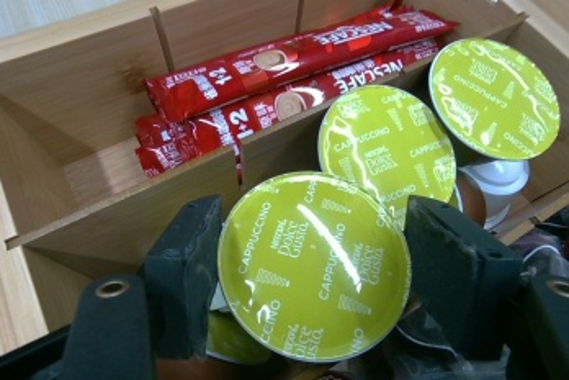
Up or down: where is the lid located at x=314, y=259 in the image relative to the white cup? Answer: Down.
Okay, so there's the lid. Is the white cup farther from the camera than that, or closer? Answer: Farther.
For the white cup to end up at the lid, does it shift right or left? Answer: Left.
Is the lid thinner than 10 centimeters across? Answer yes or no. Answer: Yes.
